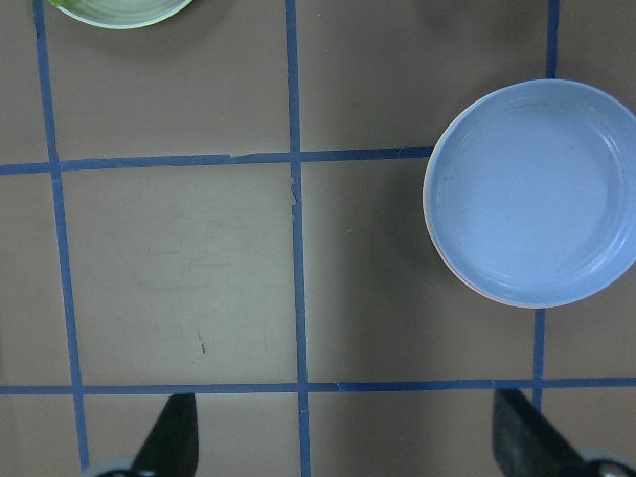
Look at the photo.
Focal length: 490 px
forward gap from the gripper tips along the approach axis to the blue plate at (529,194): 0.315 m
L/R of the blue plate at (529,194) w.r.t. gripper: right
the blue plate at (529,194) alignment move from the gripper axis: 0.201 m right and 0.055 m up
